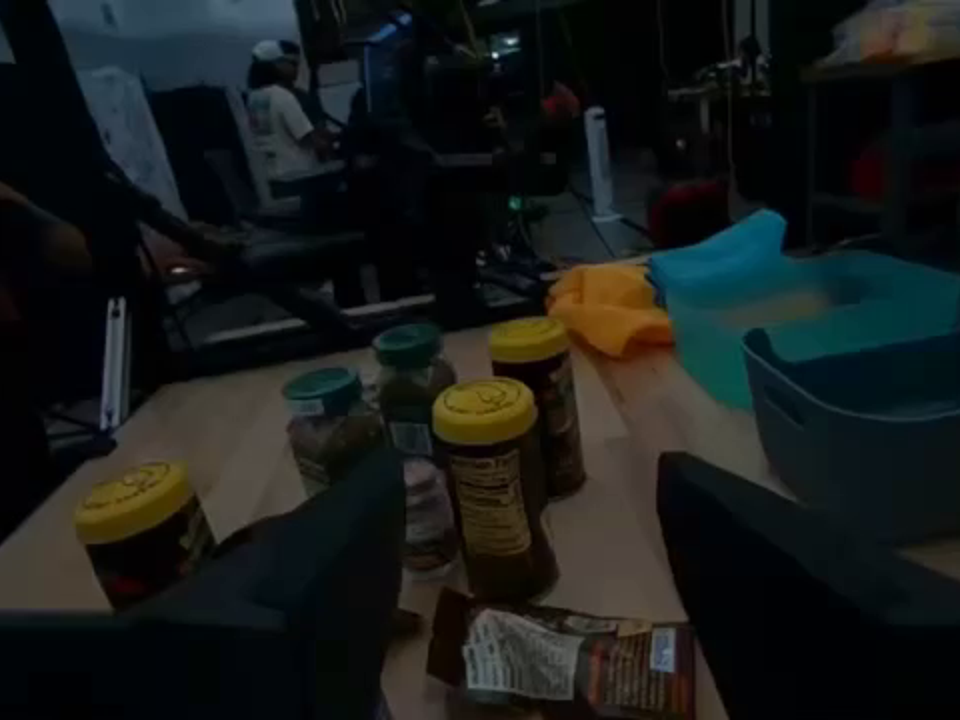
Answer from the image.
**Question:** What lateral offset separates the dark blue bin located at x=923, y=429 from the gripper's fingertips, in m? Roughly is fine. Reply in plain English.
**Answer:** From here, 0.19 metres right.

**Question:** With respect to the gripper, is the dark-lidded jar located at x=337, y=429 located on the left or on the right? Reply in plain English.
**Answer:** Left.

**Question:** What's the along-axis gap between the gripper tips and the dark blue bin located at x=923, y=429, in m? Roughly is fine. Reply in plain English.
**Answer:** About 0.16 metres along the axis.

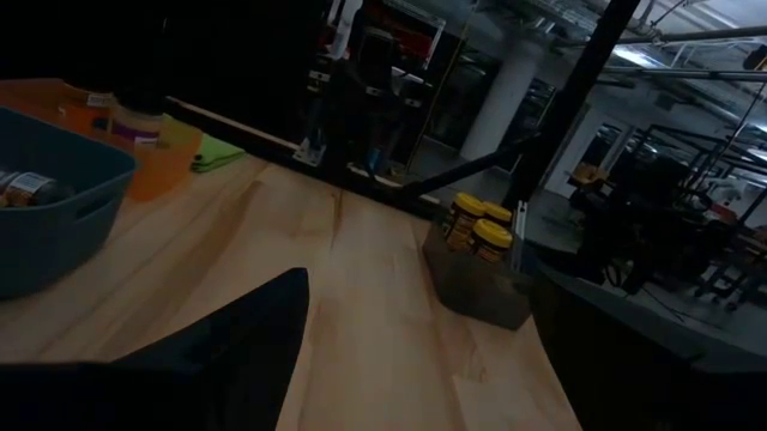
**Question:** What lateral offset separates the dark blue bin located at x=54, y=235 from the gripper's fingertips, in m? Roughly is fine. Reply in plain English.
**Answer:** From here, 0.24 metres left.

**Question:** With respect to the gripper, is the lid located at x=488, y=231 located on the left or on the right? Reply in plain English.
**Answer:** Right.

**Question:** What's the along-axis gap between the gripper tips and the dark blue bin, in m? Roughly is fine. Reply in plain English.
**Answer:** About 0.15 metres along the axis.

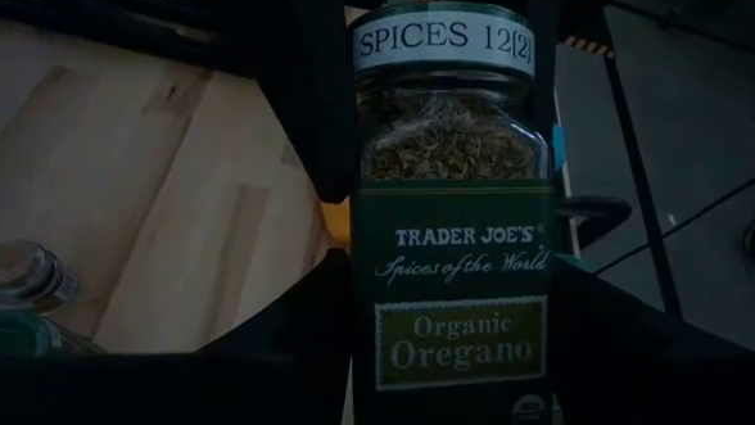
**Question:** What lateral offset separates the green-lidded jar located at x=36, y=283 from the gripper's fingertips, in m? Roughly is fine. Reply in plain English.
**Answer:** From here, 0.26 metres left.

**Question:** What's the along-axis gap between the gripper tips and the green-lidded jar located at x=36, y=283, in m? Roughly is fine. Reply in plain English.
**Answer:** About 0.14 metres along the axis.

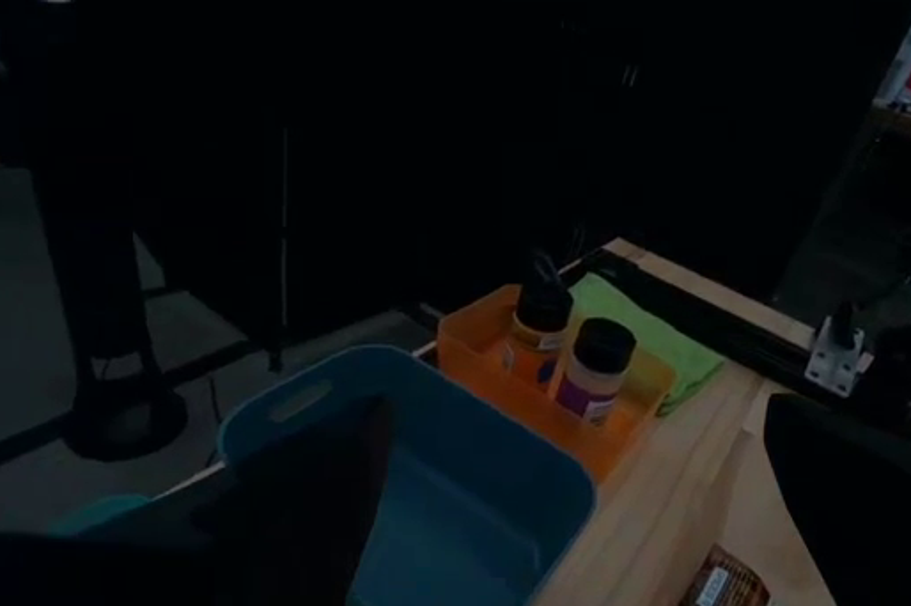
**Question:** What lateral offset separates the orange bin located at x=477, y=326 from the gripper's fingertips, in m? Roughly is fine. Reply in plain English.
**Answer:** From here, 0.06 metres left.

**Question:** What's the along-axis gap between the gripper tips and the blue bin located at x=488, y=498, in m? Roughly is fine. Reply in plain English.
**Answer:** About 0.25 metres along the axis.

